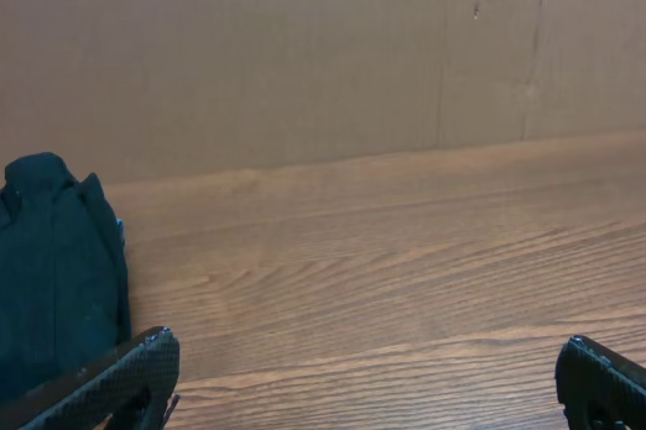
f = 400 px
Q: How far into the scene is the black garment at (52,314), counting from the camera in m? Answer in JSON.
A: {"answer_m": 0.249}
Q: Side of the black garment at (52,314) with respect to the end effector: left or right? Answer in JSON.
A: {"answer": "left"}
